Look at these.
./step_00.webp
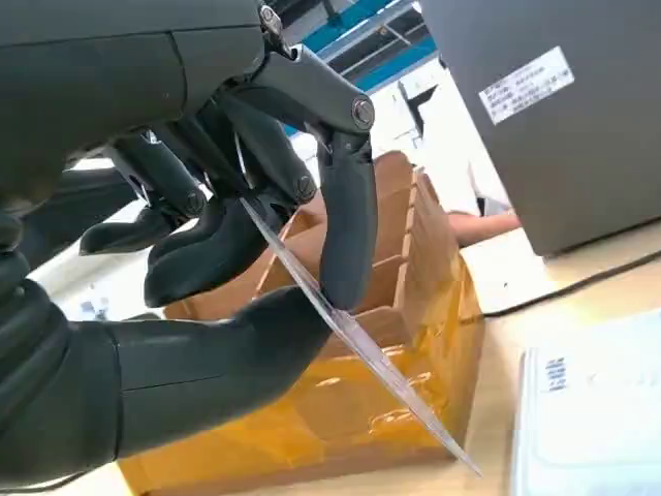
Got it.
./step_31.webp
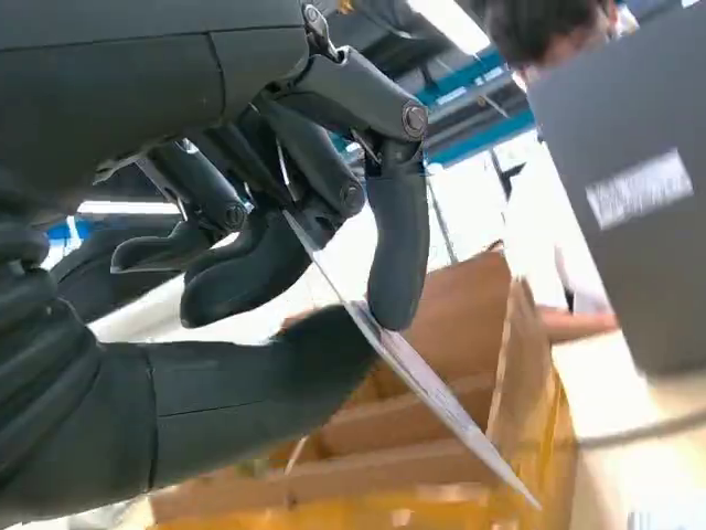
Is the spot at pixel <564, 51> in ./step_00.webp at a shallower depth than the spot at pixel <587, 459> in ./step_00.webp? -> Nope
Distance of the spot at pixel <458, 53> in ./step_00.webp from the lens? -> 34.9 cm
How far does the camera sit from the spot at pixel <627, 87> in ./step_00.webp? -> 32.2 cm
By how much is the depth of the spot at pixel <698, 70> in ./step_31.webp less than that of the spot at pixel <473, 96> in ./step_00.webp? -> 6.6 cm
